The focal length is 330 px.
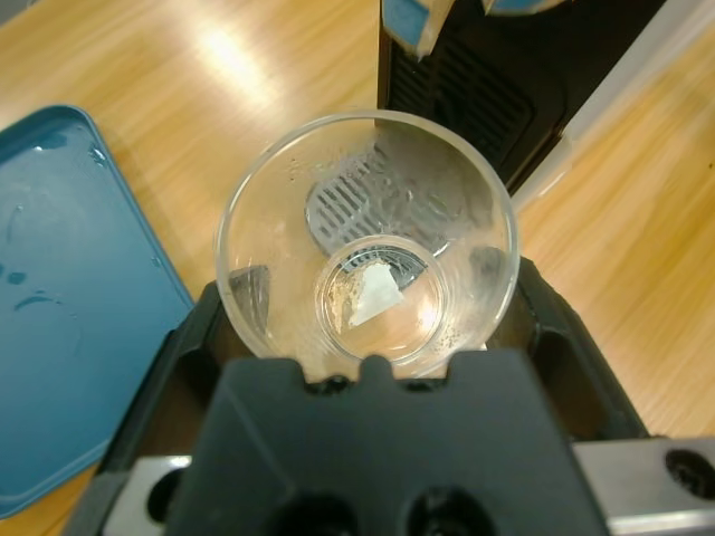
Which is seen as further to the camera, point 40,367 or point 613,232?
point 613,232

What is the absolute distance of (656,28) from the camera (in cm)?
7.5

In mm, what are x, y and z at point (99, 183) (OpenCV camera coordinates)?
(-182, -73, 226)

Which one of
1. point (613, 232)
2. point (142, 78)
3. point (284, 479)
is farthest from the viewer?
point (142, 78)

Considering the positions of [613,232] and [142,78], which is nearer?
[613,232]

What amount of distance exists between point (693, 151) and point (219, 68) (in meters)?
0.36

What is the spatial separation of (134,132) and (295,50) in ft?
0.44

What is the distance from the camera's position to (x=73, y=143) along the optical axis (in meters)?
0.23

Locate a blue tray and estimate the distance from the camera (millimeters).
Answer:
[68, 302], 207 millimeters

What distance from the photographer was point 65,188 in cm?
22.5

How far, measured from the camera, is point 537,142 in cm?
12.3

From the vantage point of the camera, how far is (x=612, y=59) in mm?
86

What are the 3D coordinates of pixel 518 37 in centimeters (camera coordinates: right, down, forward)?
(4.7, -7.7, 9.9)

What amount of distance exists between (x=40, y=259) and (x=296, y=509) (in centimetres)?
27.1

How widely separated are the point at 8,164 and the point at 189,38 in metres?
0.16

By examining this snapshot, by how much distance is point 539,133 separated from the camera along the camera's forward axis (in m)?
0.12

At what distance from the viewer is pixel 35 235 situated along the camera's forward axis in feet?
0.71

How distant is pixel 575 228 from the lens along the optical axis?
225mm

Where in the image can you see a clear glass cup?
[369,240]
